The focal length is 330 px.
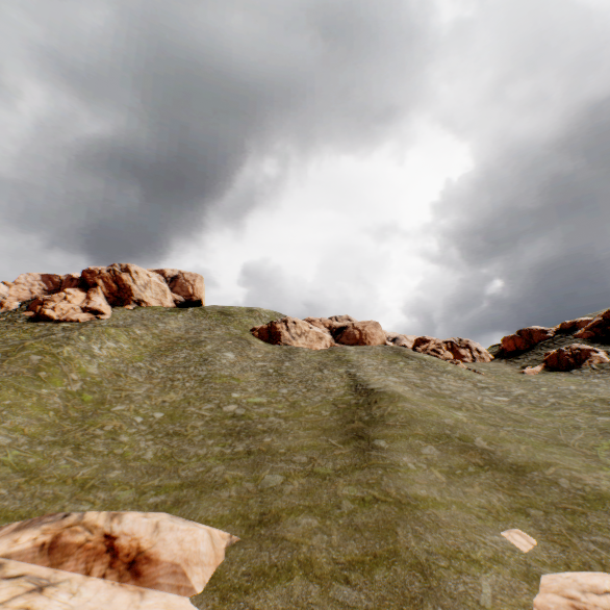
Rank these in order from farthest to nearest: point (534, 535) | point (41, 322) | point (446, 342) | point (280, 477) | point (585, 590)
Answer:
point (41, 322) → point (446, 342) → point (280, 477) → point (534, 535) → point (585, 590)

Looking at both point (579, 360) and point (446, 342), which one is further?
point (446, 342)

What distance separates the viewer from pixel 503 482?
48.6 feet

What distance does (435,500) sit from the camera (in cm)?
1344

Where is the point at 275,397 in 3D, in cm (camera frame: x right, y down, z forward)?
(-275, 885, 3143)

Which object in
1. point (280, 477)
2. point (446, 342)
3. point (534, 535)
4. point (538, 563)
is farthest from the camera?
point (446, 342)

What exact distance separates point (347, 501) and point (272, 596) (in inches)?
201

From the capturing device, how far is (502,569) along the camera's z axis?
9714mm

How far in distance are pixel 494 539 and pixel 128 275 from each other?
7999 centimetres

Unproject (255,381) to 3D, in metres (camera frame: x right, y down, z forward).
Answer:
(-5.37, 8.57, 36.63)

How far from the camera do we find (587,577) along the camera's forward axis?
911 cm

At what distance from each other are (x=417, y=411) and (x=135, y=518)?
1822 centimetres

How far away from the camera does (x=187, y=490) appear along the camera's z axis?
16.5 m

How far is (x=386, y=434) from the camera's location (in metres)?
20.2

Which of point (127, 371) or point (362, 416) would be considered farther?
point (127, 371)

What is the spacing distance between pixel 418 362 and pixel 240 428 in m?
27.0

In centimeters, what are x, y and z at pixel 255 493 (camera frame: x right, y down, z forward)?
(-230, 895, 1553)

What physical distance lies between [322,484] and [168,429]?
14287mm

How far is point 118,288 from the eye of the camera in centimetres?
7335

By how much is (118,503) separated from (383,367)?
99.4ft

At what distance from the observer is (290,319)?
64.4 meters

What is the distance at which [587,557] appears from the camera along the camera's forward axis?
10.2 metres

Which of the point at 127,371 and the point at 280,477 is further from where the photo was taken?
the point at 127,371
